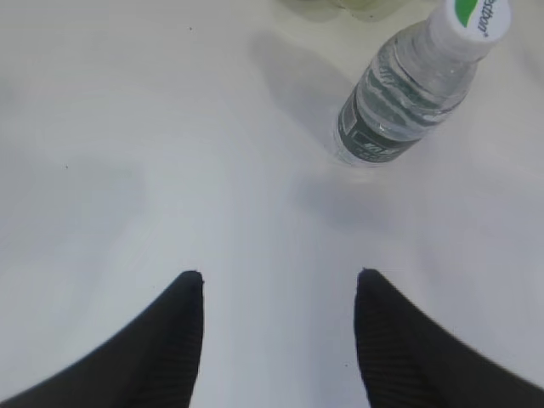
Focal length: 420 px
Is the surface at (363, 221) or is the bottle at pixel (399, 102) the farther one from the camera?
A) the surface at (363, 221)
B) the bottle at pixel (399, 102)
A
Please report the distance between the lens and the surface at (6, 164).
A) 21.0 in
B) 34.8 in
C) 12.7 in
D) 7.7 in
C
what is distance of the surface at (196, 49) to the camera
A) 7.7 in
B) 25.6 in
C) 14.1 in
C
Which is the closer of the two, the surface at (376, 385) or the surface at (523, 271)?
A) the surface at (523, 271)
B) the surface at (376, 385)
B
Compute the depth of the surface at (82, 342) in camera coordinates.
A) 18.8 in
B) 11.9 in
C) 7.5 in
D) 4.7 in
B
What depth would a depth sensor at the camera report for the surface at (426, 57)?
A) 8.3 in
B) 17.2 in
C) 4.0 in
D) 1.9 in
A
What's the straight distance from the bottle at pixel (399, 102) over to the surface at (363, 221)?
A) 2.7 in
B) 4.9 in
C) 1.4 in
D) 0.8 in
B
